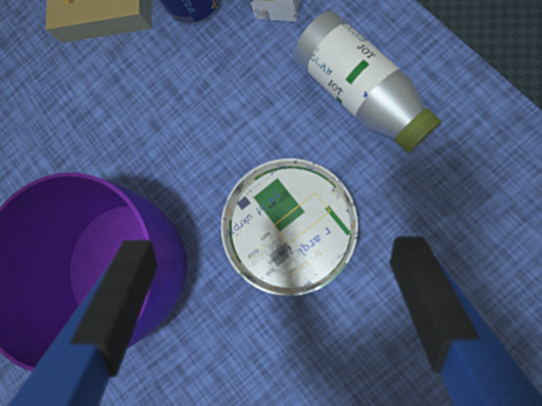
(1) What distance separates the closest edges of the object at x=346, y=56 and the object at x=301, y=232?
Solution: 1.6 inches
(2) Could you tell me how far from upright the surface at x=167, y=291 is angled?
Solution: 3°
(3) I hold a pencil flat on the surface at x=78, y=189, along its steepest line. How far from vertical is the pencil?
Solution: 4°
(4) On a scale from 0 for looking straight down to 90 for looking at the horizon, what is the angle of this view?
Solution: 13°
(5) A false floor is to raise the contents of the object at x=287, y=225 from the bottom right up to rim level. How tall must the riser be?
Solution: 0.5 inches
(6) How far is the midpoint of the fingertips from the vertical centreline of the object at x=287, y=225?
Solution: 1.0 inches
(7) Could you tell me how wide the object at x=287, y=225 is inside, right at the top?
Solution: 3.8 inches
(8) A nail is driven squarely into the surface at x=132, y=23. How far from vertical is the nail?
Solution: 90°
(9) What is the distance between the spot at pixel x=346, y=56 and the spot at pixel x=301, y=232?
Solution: 5.0 inches
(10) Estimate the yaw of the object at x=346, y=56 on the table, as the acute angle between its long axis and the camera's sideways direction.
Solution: 48°
